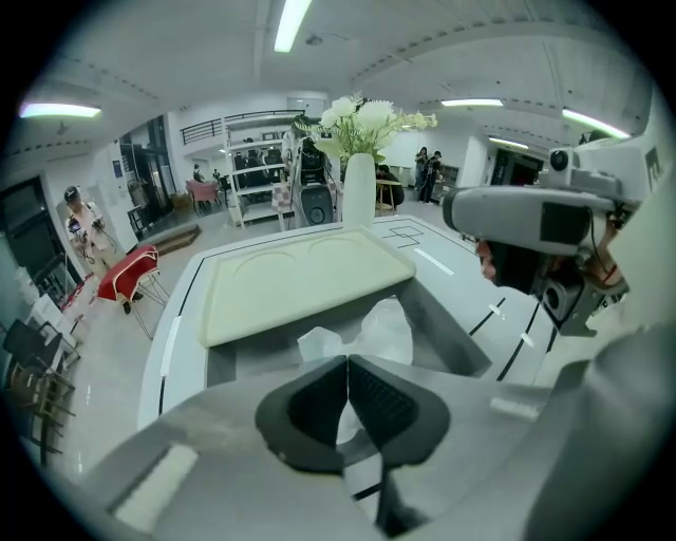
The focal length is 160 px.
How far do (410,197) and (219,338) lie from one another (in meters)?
5.008

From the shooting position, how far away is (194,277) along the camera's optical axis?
0.954 feet

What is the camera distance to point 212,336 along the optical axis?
0.358 feet

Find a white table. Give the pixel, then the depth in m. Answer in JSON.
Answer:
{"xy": [429, 242], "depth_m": 0.405}

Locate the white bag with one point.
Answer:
[381, 330]

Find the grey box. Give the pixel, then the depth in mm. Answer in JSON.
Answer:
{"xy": [453, 328], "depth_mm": 143}

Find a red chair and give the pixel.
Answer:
(127,274)

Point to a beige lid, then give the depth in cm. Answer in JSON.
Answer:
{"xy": [307, 280], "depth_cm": 16.3}

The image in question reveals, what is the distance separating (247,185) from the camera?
2557 mm

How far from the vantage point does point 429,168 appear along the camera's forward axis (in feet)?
11.695

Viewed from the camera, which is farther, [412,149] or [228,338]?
[412,149]

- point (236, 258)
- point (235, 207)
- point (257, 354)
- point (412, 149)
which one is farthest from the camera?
point (412, 149)

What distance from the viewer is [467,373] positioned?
0.123 meters

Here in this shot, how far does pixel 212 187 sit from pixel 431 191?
5494 millimetres

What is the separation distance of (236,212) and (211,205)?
1784mm

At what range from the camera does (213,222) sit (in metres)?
2.771

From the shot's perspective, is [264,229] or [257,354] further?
[264,229]

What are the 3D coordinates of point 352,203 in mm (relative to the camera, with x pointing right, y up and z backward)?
(24, 149, -315)

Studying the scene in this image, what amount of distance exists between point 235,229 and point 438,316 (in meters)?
3.127

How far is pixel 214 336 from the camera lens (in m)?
0.109

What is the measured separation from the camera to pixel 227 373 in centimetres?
12.9

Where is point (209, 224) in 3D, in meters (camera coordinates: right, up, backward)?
(-2.731, 1.052, -2.694)
